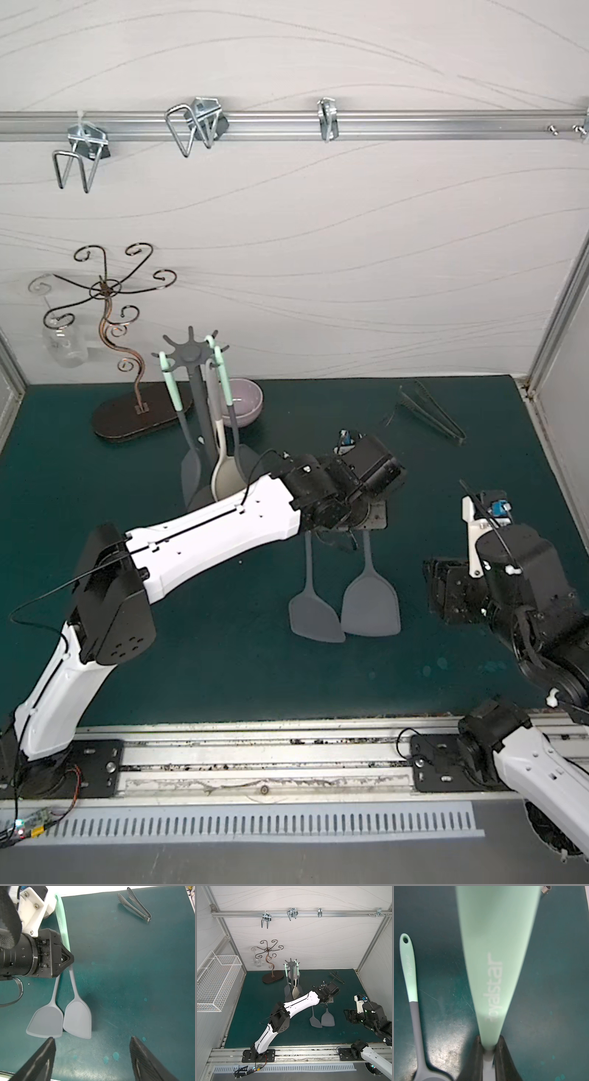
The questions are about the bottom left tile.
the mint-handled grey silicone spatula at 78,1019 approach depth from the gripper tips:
19 centimeters.
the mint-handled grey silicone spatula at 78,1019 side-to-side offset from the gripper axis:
4 centimeters left.
